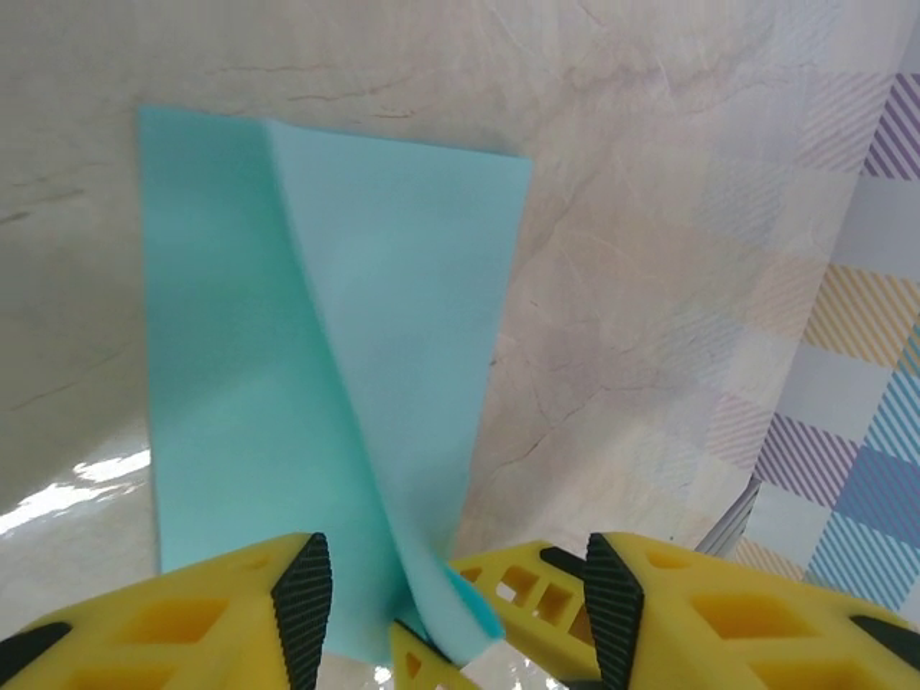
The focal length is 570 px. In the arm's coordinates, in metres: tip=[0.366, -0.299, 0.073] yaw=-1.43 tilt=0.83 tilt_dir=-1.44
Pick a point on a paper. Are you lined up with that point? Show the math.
Paper: pixel (327, 269)
Going straight down, the gripper lands at: (281, 436)
Offset right in the picture ≈ 0.016 m
Offset up in the picture ≈ 0.034 m
Picture right, in the arm's axes = (cos(yaw), sin(yaw)) = (cos(-1.43), sin(-1.43)) = (0.140, -0.990)
Picture up, in the arm's axes = (-sin(yaw), cos(yaw)) = (0.990, 0.140)
Move = offset right * picture right + offset up * picture up = 0.016 * (0.140, -0.990) + 0.034 * (0.990, 0.140) = (0.036, -0.011) m
New position = tip + move = (0.366, -0.299) + (0.036, -0.011) = (0.402, -0.310) m
Distance to move = sqrt(0.036^2 + (-0.011)^2) = 0.038 m
Lined up (within 0.02 m)? 0.038 >= 0.02, so no
